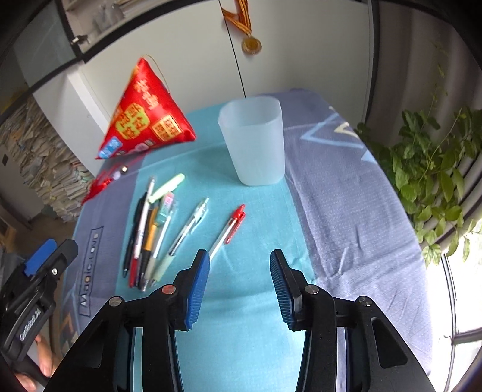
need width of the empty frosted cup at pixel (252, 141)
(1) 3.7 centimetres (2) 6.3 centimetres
2

